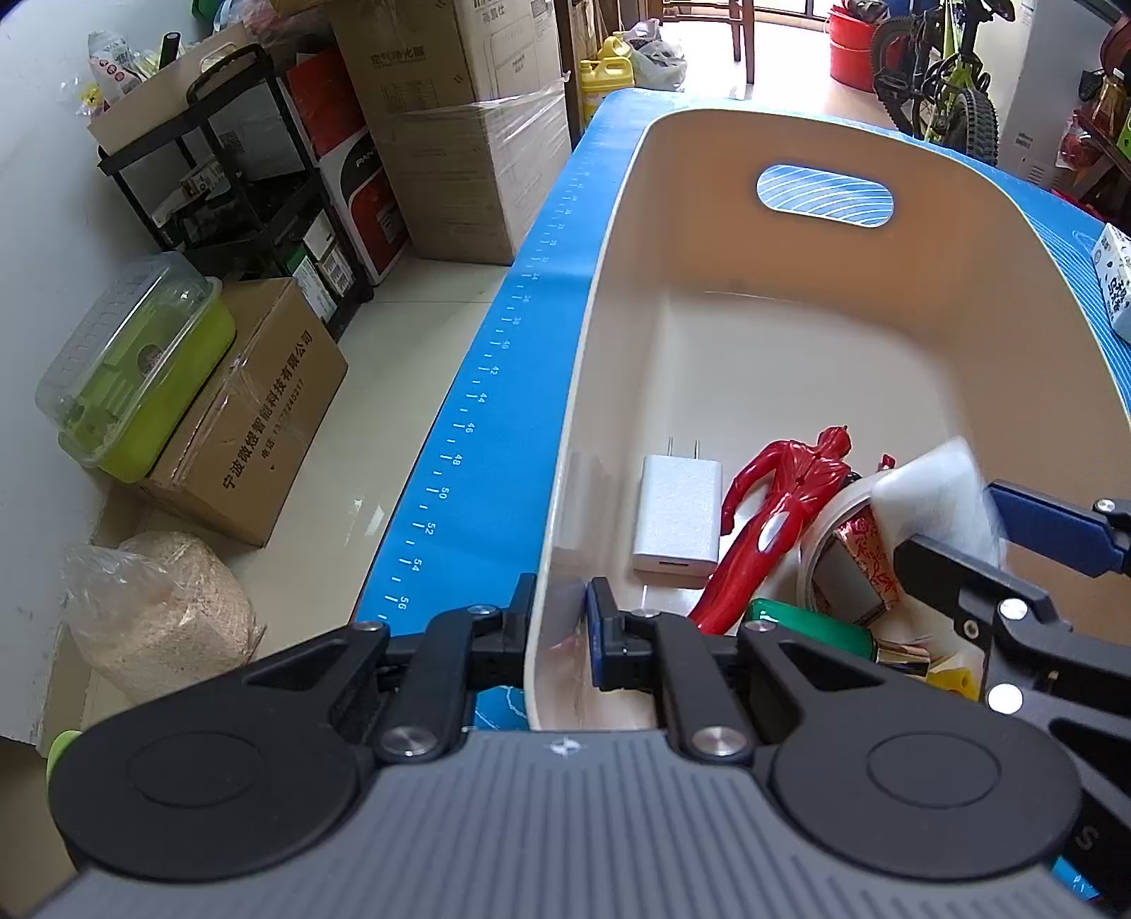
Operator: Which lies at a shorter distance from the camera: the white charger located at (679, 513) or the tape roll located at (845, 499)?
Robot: The tape roll is in front.
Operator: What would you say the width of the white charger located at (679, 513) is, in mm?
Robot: About 34 mm, judging by the image.
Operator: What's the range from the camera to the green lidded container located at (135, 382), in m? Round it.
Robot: Its depth is about 0.56 m.
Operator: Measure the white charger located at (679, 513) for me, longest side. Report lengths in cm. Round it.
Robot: Somewhere around 5 cm.
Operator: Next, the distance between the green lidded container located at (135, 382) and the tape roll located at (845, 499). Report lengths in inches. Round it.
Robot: 33 in or so.
